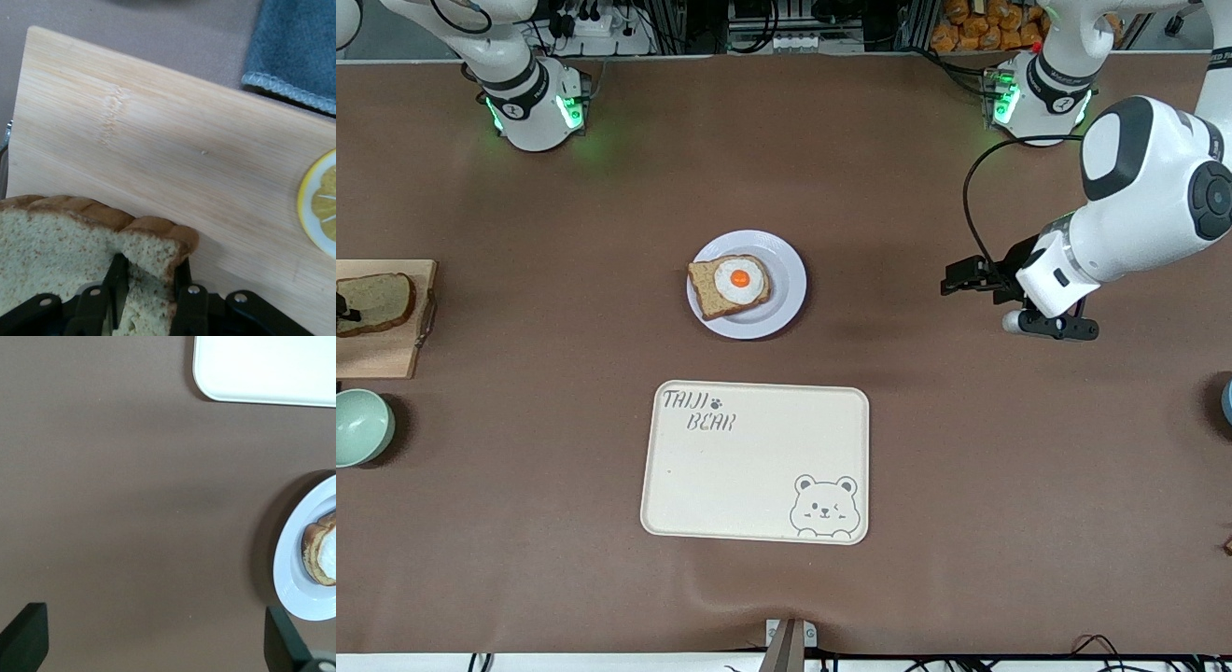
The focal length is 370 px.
the plate seen at (x=291, y=577) side-to-side offset: Right by 159 millimeters.
depth reading for the plate seen at (x=291, y=577): 492 millimeters.
